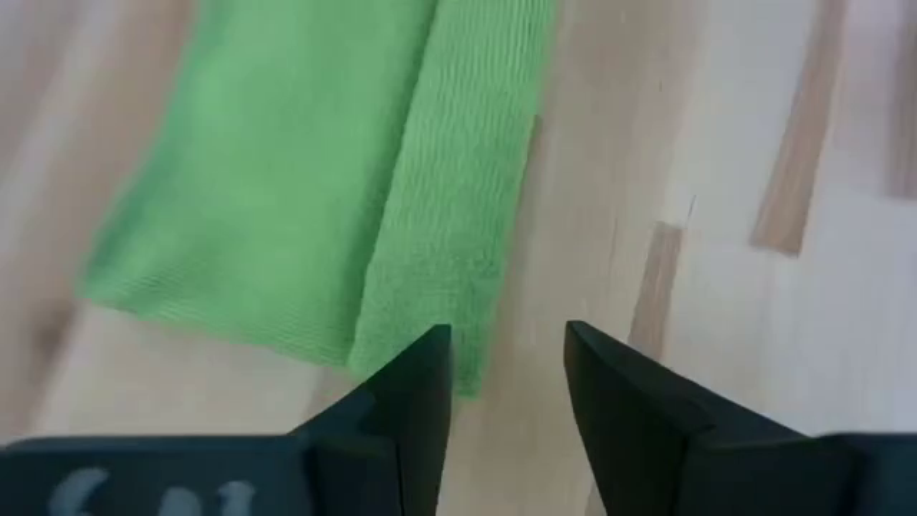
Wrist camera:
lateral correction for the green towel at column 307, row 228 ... Left
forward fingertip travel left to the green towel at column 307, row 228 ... 4.8 centimeters
